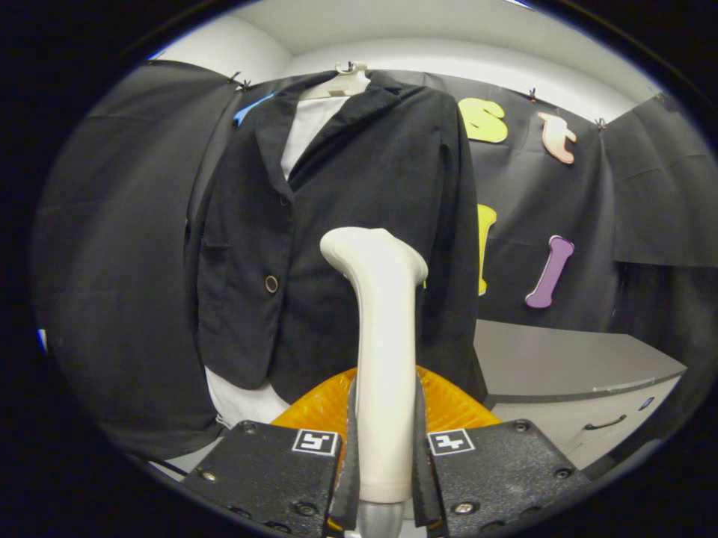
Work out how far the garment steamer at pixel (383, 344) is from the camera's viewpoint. Close to 11.5 centimetres.
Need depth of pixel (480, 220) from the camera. Roughly 67.0 centimetres.
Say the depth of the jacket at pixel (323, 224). Close to 28.2 centimetres.
